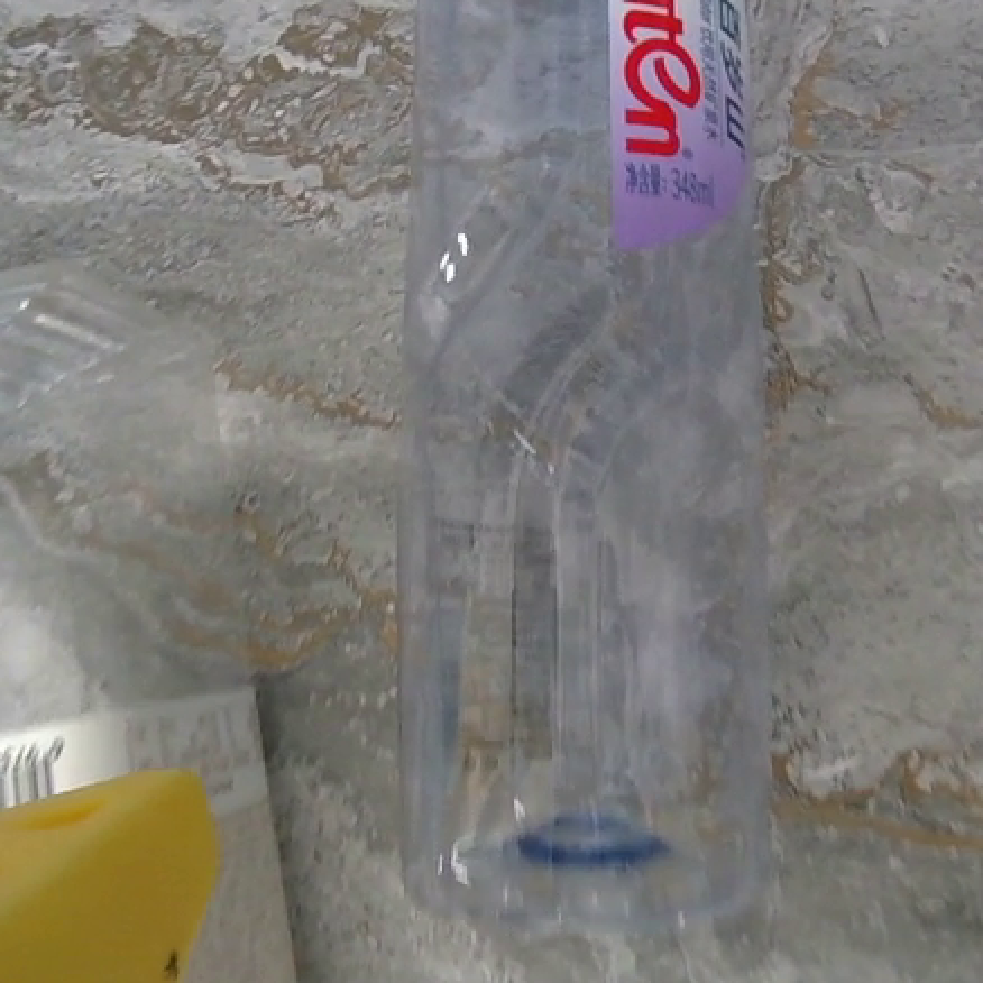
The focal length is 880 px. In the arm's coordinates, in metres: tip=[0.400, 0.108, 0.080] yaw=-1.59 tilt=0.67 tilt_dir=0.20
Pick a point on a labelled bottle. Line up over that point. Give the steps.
Labelled bottle: at (584, 537)
Going straight down, the gripper lands at: (639, 780)
Error right in the image ≈ -0.006 m
Error up in the image ≈ 0.031 m
Image right, in the arm's axes = (cos(yaw), sin(yaw)) = (cos(-1.59), sin(-1.59)) = (-0.019, -1.000)
Image up, in the arm's axes = (-sin(yaw), cos(yaw)) = (1.000, -0.019)
Move = error right * image right + error up * image up = -0.006 * (-0.019, -1.000) + 0.031 * (1.000, -0.019) = (0.031, 0.005) m
New position = tip + move = (0.400, 0.108) + (0.031, 0.005) = (0.431, 0.113) m
Length of the move = sqrt(0.031^2 + 0.005^2) = 0.031 m
Lined up before the move (within 0.02 m)? 0.031 >= 0.02, so no
